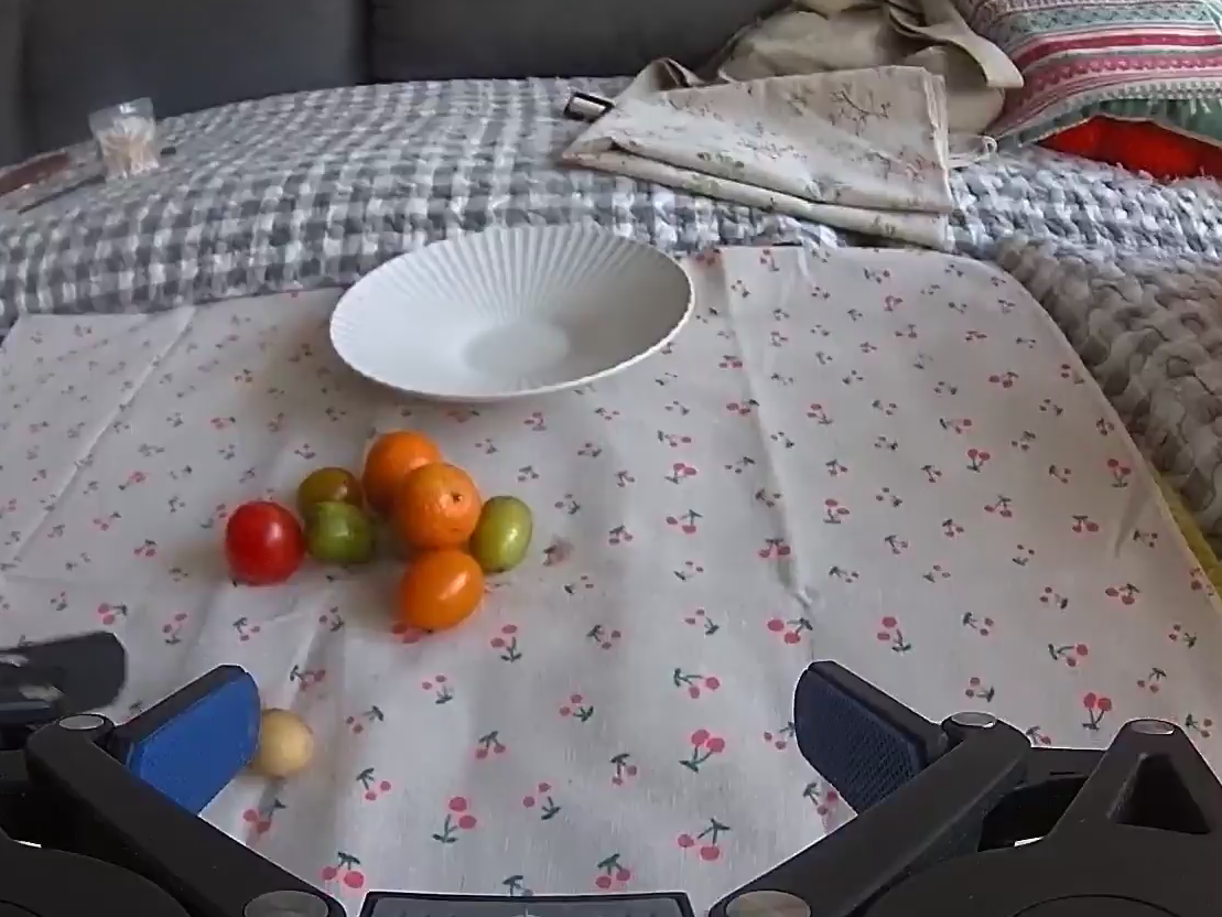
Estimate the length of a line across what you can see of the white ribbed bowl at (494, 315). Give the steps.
True size ~ 21.5 cm
Edge pixels: (332, 341), (690, 284)
Size in pixels = sqrt((690 - 332)**2 + (341 - 284)**2) = 363 px
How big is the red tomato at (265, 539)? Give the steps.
True size ~ 3.7 cm
Edge pixels: (265, 502), (265, 583)
Size in pixels = 583 - 502 = 81 px
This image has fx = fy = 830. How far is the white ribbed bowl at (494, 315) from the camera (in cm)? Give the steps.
Distance from the camera = focal length * true size / size in pixels = 830 * 21.5 / 363 = 49.2 cm
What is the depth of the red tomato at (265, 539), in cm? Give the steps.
Distance from the camera = focal length * true size / size in pixels = 830 * 3.7 / 81 = 37.9 cm
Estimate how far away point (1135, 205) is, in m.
0.55
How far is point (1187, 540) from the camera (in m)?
0.29
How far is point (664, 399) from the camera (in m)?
0.46
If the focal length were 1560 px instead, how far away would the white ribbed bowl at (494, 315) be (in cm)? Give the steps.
Distance from the camera = focal length * true size / size in pixels = 1560 * 21.5 / 363 = 92.4 cm
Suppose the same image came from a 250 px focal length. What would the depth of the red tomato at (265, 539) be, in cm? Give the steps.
Distance from the camera = focal length * true size / size in pixels = 250 * 3.7 / 81 = 11.4 cm
